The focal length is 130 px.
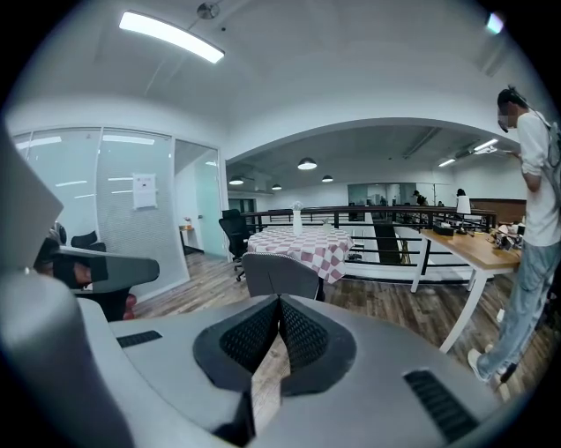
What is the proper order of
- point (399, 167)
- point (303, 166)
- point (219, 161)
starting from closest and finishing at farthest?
1. point (219, 161)
2. point (303, 166)
3. point (399, 167)

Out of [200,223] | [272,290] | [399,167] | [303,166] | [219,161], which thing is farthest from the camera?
[399,167]

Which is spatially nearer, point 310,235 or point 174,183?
point 310,235

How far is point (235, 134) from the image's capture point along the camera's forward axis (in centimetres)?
234.0

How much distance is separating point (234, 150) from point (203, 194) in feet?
3.858

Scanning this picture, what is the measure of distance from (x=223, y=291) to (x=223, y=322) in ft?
6.263

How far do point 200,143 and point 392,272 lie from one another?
3.736m

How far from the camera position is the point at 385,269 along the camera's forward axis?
1566 millimetres

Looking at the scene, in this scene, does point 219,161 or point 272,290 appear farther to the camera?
point 219,161

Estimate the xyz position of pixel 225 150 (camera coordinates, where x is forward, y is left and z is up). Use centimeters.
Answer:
(244.2, 113.2, 152.1)

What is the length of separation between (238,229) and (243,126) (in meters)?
1.996

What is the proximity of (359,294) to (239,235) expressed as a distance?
1.783m

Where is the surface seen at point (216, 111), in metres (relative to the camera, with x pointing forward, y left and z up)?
(2.118, 1.309, 2.316)

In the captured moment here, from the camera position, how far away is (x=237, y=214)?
2329 millimetres

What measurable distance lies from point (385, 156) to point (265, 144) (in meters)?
5.286

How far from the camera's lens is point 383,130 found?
295.0 centimetres

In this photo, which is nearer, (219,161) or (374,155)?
(219,161)

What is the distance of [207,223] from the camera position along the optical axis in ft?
9.048

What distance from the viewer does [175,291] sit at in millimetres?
1539

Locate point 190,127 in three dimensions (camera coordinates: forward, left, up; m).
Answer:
(1.783, 1.561, 1.697)

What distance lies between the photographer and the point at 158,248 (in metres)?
1.495

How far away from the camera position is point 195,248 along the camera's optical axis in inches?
131.07

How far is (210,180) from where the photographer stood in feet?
8.268
